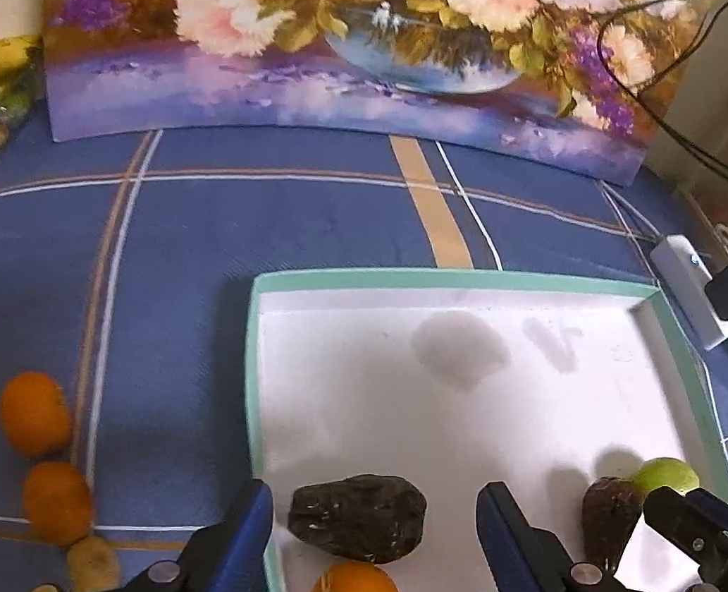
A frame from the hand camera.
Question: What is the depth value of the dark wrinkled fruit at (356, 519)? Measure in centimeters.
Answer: Estimated at 14.9 cm.

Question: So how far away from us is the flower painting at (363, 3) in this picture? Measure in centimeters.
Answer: Somewhere near 27.7 cm.

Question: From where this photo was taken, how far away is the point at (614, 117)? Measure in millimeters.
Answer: It's roughly 368 mm from the lens.

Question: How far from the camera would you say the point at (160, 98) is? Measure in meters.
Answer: 0.292 m from the camera.

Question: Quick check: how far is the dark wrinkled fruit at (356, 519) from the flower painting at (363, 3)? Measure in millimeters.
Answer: 336 mm or so.

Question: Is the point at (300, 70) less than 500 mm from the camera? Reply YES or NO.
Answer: YES

